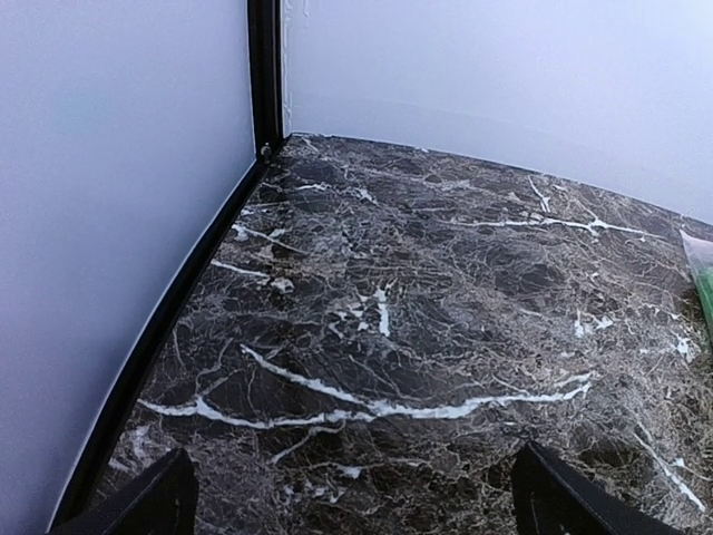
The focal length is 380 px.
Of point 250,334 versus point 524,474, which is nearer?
point 524,474

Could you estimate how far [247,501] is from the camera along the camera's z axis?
0.520ft

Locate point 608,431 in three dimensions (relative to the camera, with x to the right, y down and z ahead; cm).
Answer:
(16.4, 10.2, 18.5)

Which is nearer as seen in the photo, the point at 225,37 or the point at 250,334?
the point at 250,334

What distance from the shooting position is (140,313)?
0.256 m

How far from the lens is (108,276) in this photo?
218 millimetres

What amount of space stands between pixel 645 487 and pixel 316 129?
1.600 feet

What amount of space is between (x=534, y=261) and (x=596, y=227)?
0.382ft

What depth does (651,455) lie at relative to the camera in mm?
170

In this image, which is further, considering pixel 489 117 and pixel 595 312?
pixel 489 117

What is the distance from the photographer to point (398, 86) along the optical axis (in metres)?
0.406

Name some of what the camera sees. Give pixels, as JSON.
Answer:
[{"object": "bag", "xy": [702, 272]}]

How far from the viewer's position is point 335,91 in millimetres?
425

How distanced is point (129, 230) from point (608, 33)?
1.675ft

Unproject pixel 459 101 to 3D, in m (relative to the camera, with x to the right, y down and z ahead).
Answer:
(0.131, -0.194, 0.404)

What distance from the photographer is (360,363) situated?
0.723ft

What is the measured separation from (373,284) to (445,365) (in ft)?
0.252

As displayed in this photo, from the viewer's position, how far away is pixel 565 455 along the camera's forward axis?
0.582ft
